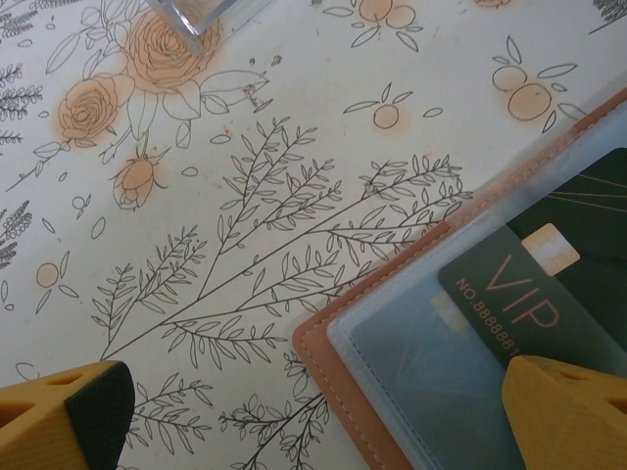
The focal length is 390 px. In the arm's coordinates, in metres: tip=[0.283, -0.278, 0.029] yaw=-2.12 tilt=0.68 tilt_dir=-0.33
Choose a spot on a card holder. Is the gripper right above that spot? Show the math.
Card holder: pixel (390, 366)
Going straight down, the gripper lands at: (329, 369)
Gap right in the image ≈ 0.018 m
Gap up in the image ≈ 0.002 m
Image right, in the arm's axes = (cos(yaw), sin(yaw)) = (cos(-2.12), sin(-2.12)) = (-0.522, -0.853)
Image up, in the arm's axes = (-sin(yaw), cos(yaw)) = (0.853, -0.522)
Move = gap right × image right + gap up × image up = 0.018 × (-0.522, -0.853) + 0.002 × (0.853, -0.522) = (-0.008, -0.016) m
Goal = tip + move = (0.283, -0.278) + (-0.008, -0.016) = (0.275, -0.294) m
Length of the move = √((-0.008)² + (-0.016)²) = 0.018 m
Lined up (within 0.02 m)? 0.018 < 0.02, so yes
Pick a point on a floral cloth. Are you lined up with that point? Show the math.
Floral cloth: pixel (197, 201)
Going straight down, the gripper lands at: (329, 369)
Gap right in the image ≈ -0.045 m
Gap up in the image ≈ 0.056 m
Image right, in the arm's axes = (cos(yaw), sin(yaw)) = (cos(-2.12), sin(-2.12)) = (-0.522, -0.853)
Image up, in the arm's axes = (-sin(yaw), cos(yaw)) = (0.853, -0.522)
Move = gap right × image right + gap up × image up = -0.045 × (-0.522, -0.853) + 0.056 × (0.853, -0.522) = (0.071, 0.009) m
Goal = tip + move = (0.283, -0.278) + (0.071, 0.009) = (0.354, -0.269) m
Length of the move = √(0.071² + 0.009²) = 0.072 m
Lined up (within 0.02 m)? 0.072 ≥ 0.02, so no
